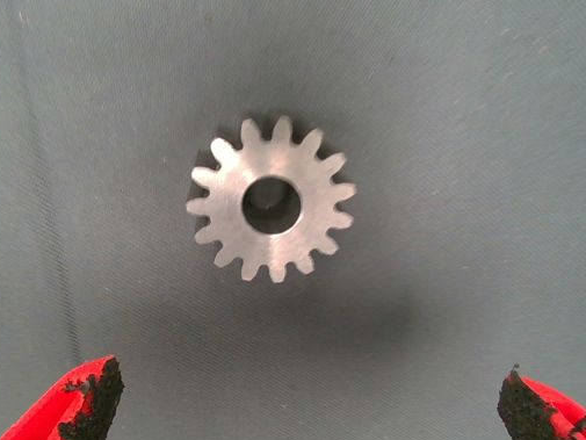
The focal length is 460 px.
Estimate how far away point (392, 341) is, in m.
0.167
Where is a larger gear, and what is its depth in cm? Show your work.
Pixel: (282, 159)
Edge pixels: (220, 139), (312, 249)
Span in the image = √((312 − 220)² + (249 − 139)²) = 143 px
Actual span ≈ 3.6 cm
Depth = focal length × actual span ÷ span in the image = 460 × 3.6 ÷ 143 = 11.6 cm
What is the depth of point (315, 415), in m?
0.177
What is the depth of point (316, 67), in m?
0.128
